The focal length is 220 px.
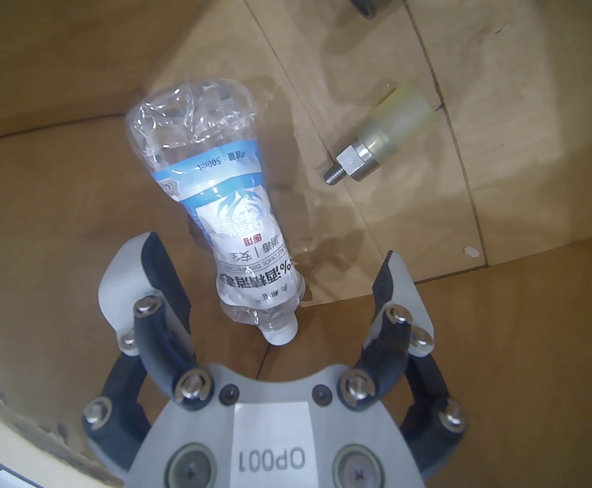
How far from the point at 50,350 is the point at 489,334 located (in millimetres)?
224

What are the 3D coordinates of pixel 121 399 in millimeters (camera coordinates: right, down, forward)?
(-50, 50, 65)

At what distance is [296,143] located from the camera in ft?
0.46

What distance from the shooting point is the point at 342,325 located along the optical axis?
0.606 ft

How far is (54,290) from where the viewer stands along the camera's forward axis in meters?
0.10

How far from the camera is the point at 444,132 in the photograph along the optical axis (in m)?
0.11

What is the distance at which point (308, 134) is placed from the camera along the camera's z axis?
13.5 centimetres

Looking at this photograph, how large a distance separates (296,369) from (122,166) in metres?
0.20

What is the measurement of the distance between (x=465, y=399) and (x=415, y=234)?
9.6cm

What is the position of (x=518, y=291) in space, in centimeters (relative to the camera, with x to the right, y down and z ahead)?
(14.2, 3.1, 12.3)

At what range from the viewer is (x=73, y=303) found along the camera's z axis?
0.347 ft

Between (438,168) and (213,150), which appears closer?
(213,150)

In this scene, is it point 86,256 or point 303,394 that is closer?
point 303,394

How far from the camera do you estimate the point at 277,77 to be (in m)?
0.12

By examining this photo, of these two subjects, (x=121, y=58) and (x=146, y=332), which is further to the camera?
(x=121, y=58)

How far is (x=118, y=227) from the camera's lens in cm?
13.4

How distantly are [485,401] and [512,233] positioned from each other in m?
0.10

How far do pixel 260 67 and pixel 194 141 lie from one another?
0.07 metres

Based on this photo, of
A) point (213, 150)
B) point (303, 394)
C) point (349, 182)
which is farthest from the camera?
point (349, 182)

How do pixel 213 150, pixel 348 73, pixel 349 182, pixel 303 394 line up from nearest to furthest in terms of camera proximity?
1. pixel 303 394
2. pixel 213 150
3. pixel 348 73
4. pixel 349 182

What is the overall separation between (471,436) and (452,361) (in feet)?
0.12

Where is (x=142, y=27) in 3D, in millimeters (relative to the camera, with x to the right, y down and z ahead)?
(-66, -101, 96)

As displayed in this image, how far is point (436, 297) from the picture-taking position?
6.05 inches
